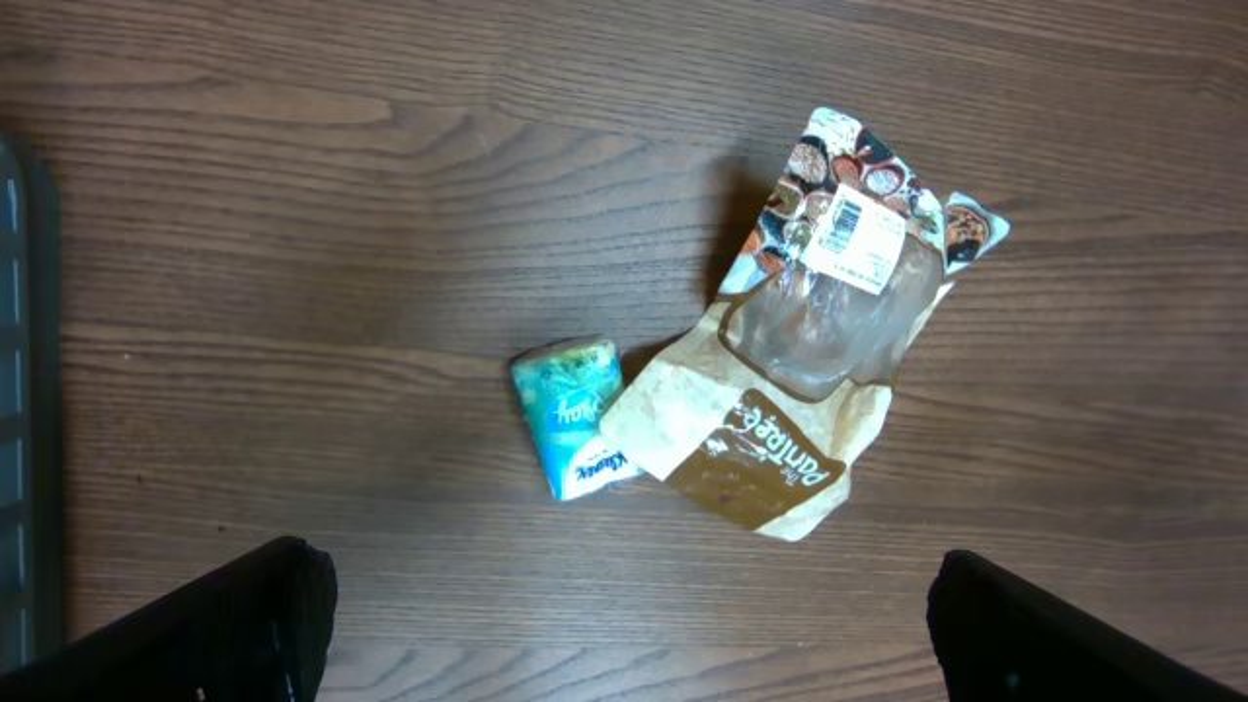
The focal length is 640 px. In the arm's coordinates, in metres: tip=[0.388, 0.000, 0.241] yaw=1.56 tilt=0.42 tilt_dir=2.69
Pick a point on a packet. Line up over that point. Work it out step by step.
Packet: at (747, 416)
Spot straight below the gripper: (541, 389)
Error right in the picture ≈ 0.098 m
Error up in the picture ≈ -0.011 m
Picture right, in the arm's axes = (cos(yaw), sin(yaw)) = (cos(1.56), sin(1.56)) = (0.011, 1.000)
Picture up, in the arm's axes = (-sin(yaw), cos(yaw)) = (-1.000, 0.011)
Move = error right · picture right + error up · picture up = 0.098 · (0.011, 1.000) + (-0.011) · (-1.000, 0.011) = (0.012, 0.098) m
Target = tip + move = (0.388, 0.000) + (0.012, 0.098) = (0.400, 0.098) m
Distance to move = √(0.012² + 0.098²) = 0.099 m
Lined up before moving (within 0.02 m)? 0.099 ≥ 0.02, so no
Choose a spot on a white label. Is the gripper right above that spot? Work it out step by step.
White label: at (851, 252)
Spot straight below the gripper: (541, 389)
Error right in the picture ≈ 0.141 m
Error up in the picture ≈ 0.068 m
Picture right, in the arm's axes = (cos(yaw), sin(yaw)) = (cos(1.56), sin(1.56)) = (0.011, 1.000)
Picture up, in the arm's axes = (-sin(yaw), cos(yaw)) = (-1.000, 0.011)
Move = error right · picture right + error up · picture up = 0.141 · (0.011, 1.000) + 0.068 · (-1.000, 0.011) = (-0.066, 0.142) m
Target = tip + move = (0.388, 0.000) + (-0.066, 0.142) = (0.322, 0.142) m
Distance to move = √((-0.066)² + 0.142²) = 0.157 m
Lined up (within 0.02 m)? 0.157 ≥ 0.02, so no
